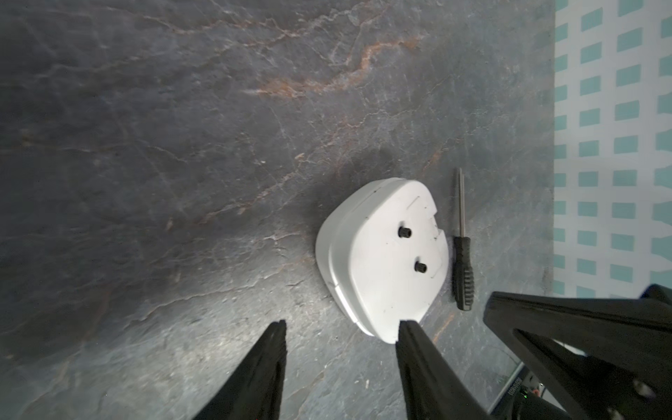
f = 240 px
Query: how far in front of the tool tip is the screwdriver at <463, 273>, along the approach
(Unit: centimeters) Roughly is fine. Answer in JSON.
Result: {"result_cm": 13}
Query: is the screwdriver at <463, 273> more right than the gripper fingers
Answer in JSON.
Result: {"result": true}
